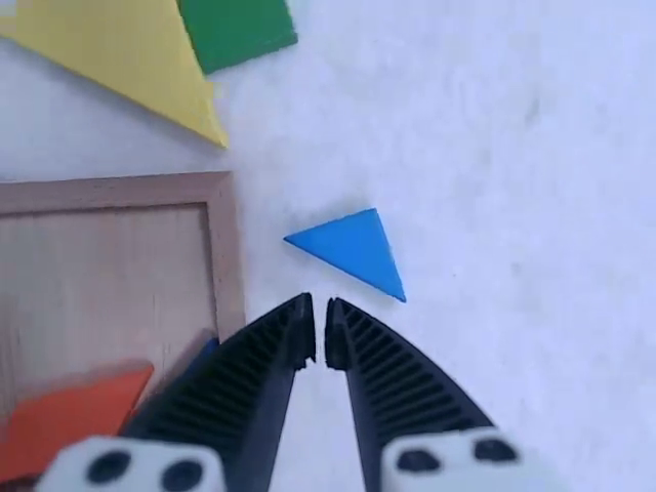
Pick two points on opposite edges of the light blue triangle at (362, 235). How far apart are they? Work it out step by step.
True size ≈ 2.5 cm
Edge pixels: (343, 272), (376, 209)
Apparent size = √((376 - 343)² + (272 - 209)²) = 71 px
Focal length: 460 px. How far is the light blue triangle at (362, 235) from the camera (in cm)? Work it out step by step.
Distance = focal length · true size / apparent size = 460 · 2.5 / 71 = 16.2 cm
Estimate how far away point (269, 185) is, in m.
0.167
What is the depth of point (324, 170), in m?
0.167
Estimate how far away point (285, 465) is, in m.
0.171
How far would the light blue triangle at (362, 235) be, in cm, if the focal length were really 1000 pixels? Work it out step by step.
Distance = focal length · true size / apparent size = 1000 · 2.5 / 71 = 35.2 cm
